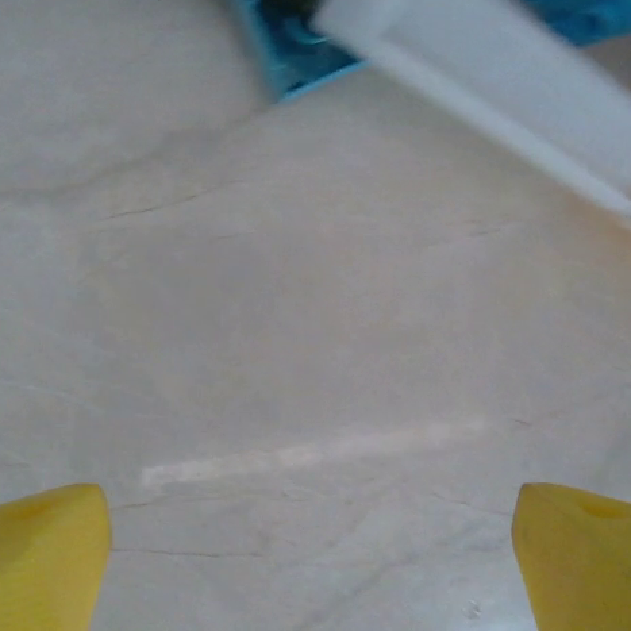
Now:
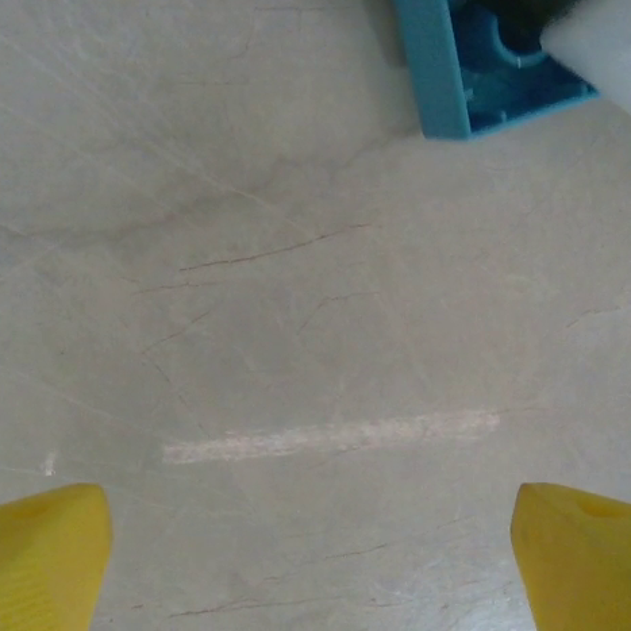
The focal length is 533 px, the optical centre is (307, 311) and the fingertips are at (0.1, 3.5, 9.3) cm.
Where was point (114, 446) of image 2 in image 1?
[62, 360]
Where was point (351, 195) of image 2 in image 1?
[225, 158]
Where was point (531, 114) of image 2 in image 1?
[325, 77]
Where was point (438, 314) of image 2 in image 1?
[306, 248]
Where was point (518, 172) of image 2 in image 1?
[352, 136]
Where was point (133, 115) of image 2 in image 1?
[60, 106]
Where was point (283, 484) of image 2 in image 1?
[199, 390]
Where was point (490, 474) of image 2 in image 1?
[370, 383]
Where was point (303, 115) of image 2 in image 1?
[183, 102]
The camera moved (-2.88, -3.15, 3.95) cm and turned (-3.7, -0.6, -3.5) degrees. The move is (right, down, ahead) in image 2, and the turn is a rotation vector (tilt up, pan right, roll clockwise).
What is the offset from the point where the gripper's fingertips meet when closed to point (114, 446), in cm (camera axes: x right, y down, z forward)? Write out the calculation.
In image 1: (62, 360)
Lens distortion: small
Corrected for the turn = (62, 360) rotated by (3.7, 0.6, 3.5) degrees = (68, 311)
Disparity in y = 311 - 446 = -135 px
Pixels from centre = 311 - 311 = 0 px
Depth = (focal length * move down - pixels from centre * move ahead) / disparity = (533 * (-3.15) - 0 * 3.95) / (-135) = (-1678.95 - 0) / (-135) = -1678.95 / (-135) = 12.4 cm
Right of the camera = (x - centre x) * depth / focal length = (114 - 307) * 12.4 / 533 = -4.5 cm
Down from the camera = (y - centre y) * depth / focal length = (446 - 311) * 12.4 / 533 = 3.1 cm
Offset = (right, down, depth) - fingertips = (-4.5, 3.1, 12.4) - (0.1, 3.5, 9.3) = (-4.6, -0.4, 3.1) cm
If I closed now, would that point be between the fingertips? no
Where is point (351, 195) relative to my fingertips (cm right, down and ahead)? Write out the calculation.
In image 1: (225, 158)
Lens distortion: small
Corrected for the turn = (225, 158) rotated by (3.7, 0.6, 3.5) degrees = (240, 116)
Disparity in x = 240 - 351 = -111 px
Pixels from centre = 240 - 307 = -67 px
Depth = (focal length * move right - pixels from centre * move ahead) / disparity = (533 * (-2.88) - (-67) * 3.95) / (-111) = (-1535.04 - (-264.65)) / (-111) = -1270.39 / (-111) = 11.4 cm
Right of the camera = (x - centre x) * depth / focal length = (351 - 307) * 11.4 / 533 = 0.9 cm
Down from the camera = (y - centre y) * depth / focal length = (195 - 311) * 11.4 / 533 = -2.5 cm
Offset = (right, down, depth) - fingertips = (0.9, -2.5, 11.4) - (0.1, 3.5, 9.3) = (0.8, -6.0, 2.1) cm
If I closed now, would that point be between the fingertips? no
